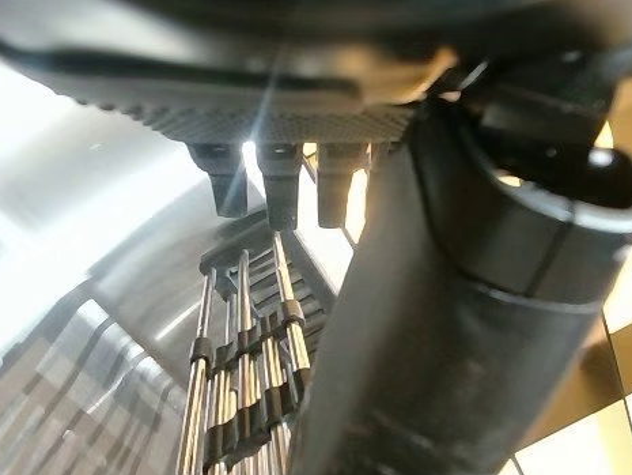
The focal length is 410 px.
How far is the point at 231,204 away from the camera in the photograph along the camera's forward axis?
144mm

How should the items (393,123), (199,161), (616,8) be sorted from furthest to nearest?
1. (199,161)
2. (393,123)
3. (616,8)

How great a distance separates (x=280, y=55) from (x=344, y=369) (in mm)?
48

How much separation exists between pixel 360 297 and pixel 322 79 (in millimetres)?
32

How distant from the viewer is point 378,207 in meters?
0.06

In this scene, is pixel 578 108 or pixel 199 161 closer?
pixel 578 108

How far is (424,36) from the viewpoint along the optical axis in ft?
0.16

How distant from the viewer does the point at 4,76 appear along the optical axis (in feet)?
0.97

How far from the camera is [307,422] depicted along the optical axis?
7.9 centimetres

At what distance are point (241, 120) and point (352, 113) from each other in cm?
2.0

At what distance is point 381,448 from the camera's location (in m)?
0.07

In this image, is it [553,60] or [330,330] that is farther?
[330,330]

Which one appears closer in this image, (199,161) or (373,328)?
(373,328)

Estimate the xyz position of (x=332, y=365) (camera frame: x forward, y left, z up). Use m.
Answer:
(0.071, -0.003, -0.022)

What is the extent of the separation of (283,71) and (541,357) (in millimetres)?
53

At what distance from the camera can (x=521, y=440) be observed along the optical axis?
6.3 centimetres

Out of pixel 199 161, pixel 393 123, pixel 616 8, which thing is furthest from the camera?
pixel 199 161

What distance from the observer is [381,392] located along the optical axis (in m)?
0.06

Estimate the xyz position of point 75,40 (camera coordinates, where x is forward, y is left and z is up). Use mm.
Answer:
(53, 30, 24)

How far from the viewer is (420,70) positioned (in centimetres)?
5.4

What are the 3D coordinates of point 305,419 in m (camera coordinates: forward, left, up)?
(0.080, 0.002, -0.036)

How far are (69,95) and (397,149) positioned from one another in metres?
0.05

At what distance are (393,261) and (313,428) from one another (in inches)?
1.51
